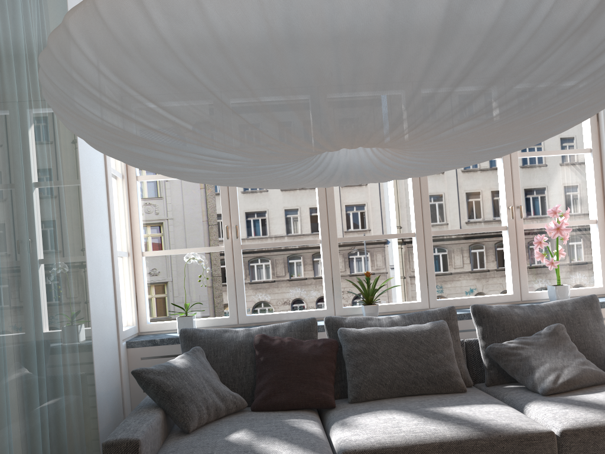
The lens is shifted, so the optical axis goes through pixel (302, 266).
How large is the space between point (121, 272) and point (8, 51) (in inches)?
1154

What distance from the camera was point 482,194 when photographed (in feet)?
167

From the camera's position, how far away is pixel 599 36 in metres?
0.86

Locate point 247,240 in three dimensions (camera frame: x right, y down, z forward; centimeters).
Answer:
(-631, -300, 6032)

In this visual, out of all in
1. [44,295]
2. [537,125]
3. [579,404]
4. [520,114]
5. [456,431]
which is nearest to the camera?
[520,114]

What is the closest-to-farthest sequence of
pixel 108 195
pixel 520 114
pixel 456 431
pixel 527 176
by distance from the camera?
pixel 520 114 → pixel 456 431 → pixel 108 195 → pixel 527 176

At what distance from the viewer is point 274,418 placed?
2.63m

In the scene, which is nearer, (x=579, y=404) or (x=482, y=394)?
(x=579, y=404)

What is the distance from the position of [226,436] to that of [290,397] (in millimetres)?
481

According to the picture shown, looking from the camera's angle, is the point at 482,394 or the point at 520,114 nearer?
the point at 520,114

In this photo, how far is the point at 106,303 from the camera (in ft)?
9.75

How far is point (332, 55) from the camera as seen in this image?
2.62 ft

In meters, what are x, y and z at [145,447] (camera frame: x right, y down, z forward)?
(-0.65, 0.75, 2.15)

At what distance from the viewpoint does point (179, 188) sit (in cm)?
6017

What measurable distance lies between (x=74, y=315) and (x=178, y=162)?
4.98 ft

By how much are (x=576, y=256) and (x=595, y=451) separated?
50738 millimetres

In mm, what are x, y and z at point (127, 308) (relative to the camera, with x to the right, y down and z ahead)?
(-5998, 1436, 17889)

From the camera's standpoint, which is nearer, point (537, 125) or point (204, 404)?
point (537, 125)

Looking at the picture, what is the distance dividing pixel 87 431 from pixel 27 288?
0.89 m

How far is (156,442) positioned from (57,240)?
101 centimetres

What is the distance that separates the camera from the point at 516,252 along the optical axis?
383 cm

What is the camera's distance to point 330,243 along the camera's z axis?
3729 millimetres

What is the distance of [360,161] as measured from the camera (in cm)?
149
